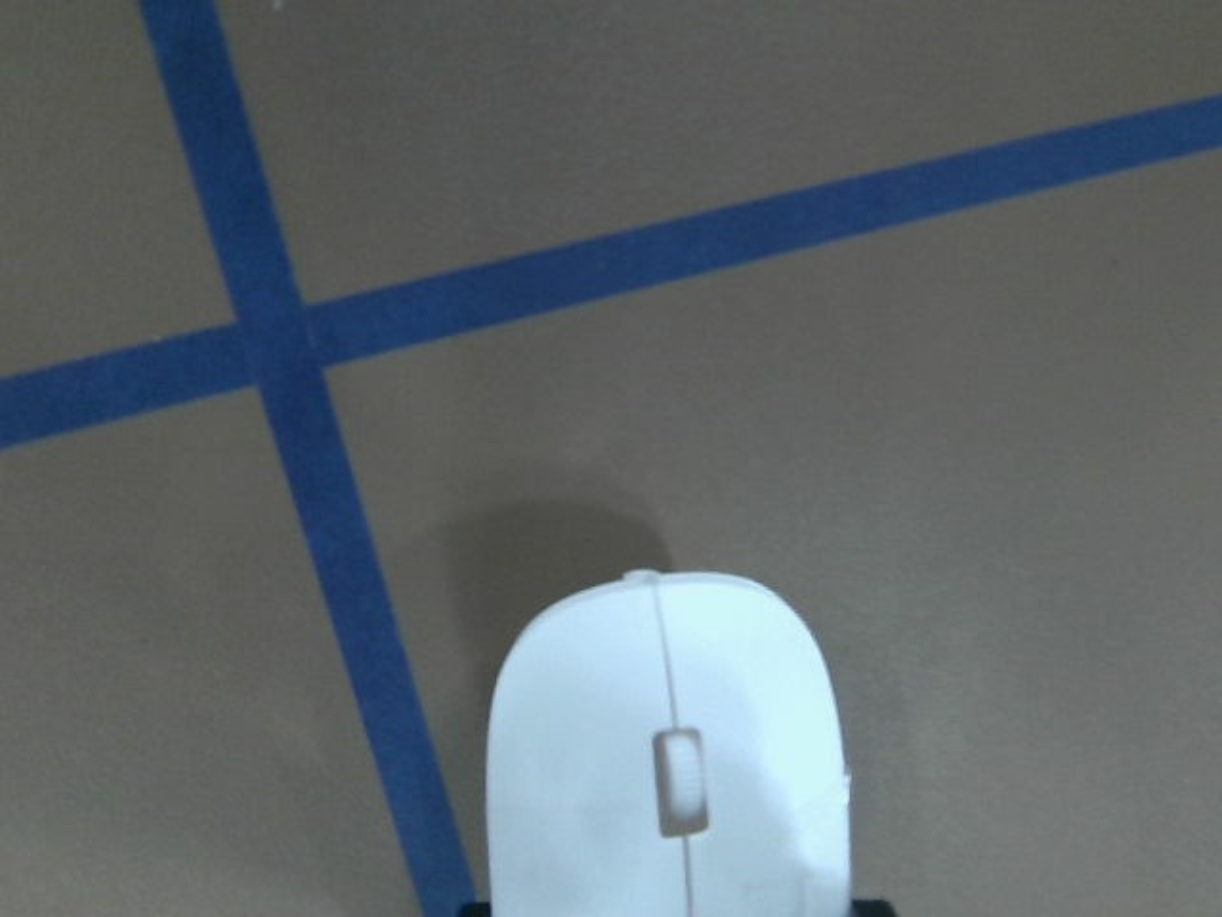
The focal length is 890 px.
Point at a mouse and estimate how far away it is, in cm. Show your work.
Location: (669, 774)
Edges: (489, 744), (841, 744)
Span in pixels = 841 - 489 = 352 px
Real span: about 5.6 cm
Depth = focal length * real span / span in pixels = 890 * 5.6 / 352 = 14.2 cm
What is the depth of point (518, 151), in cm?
14.7
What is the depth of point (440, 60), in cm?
14.2
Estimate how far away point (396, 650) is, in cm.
15.6
